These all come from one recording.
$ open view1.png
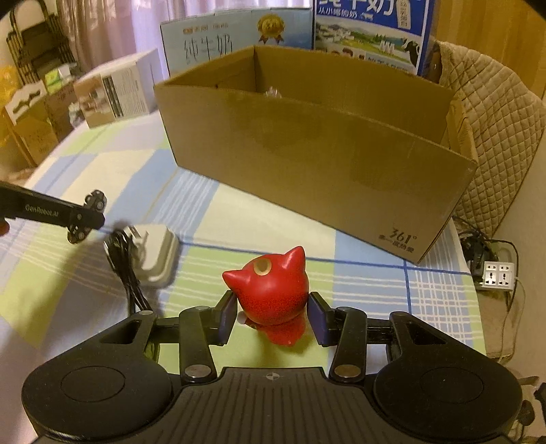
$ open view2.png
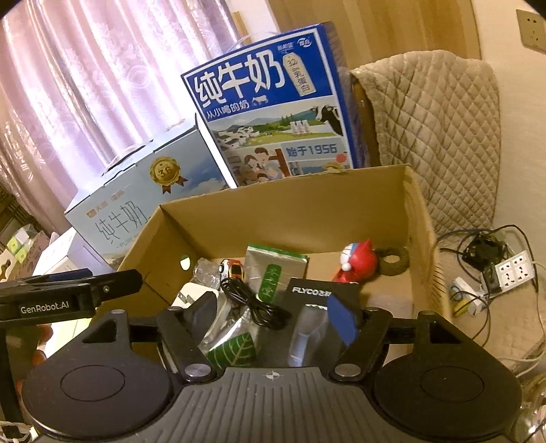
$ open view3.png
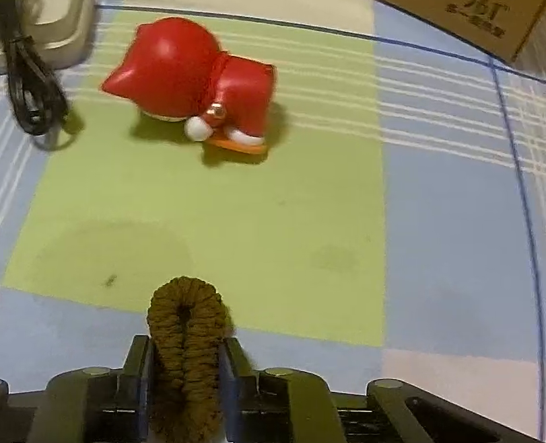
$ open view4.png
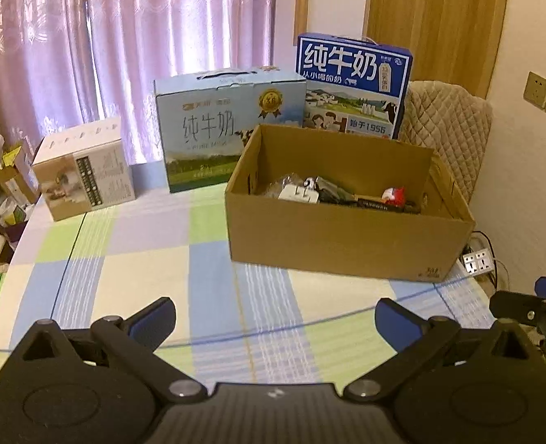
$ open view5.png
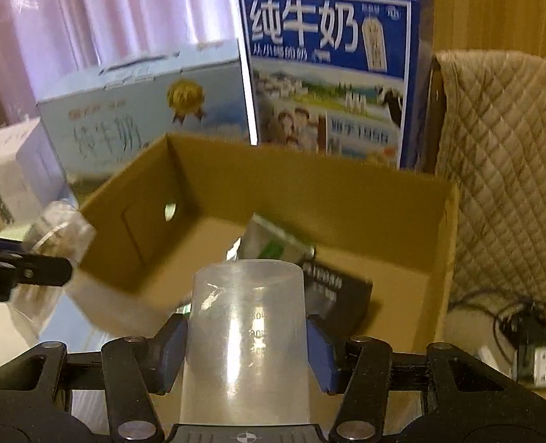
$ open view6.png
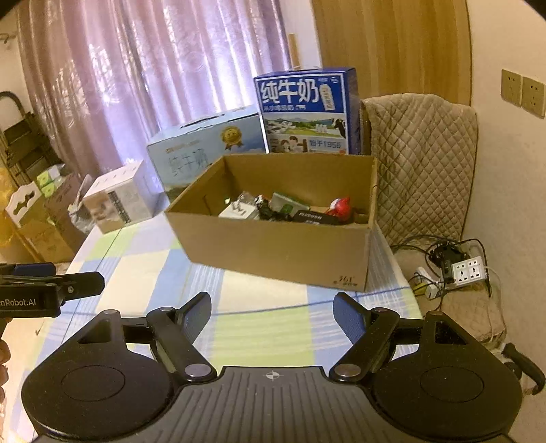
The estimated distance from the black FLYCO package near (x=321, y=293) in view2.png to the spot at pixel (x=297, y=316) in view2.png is 3.4 centimeters.
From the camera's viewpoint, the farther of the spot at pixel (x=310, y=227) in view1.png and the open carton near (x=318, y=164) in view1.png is the spot at pixel (x=310, y=227) in view1.png.
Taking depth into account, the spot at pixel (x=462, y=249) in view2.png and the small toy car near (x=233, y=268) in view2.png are 64.4 centimeters apart.
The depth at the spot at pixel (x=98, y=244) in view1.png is 25.8 centimeters.
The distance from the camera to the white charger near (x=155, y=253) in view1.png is 21.7 centimeters.
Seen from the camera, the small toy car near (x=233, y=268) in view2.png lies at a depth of 31.6 centimeters.
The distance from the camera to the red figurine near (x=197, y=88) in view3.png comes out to 19.3 centimeters.
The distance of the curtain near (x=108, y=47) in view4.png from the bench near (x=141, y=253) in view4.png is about 114.9 centimeters.
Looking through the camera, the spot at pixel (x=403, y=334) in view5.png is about 34.5 centimeters away.
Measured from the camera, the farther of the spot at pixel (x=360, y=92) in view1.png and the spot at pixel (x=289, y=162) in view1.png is the spot at pixel (x=360, y=92) in view1.png.
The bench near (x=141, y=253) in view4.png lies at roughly 45.2 centimeters from the camera.
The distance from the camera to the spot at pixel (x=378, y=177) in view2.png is 23.9 centimeters.
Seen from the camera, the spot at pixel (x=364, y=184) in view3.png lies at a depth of 21.5 centimeters.
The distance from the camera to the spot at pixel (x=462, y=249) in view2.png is 58.0 centimeters.
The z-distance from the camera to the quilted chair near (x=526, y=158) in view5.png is 50.5 centimeters.
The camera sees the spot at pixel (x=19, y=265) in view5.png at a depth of 14.9 centimeters.
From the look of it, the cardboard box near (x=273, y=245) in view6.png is 36.0 centimeters from the camera.
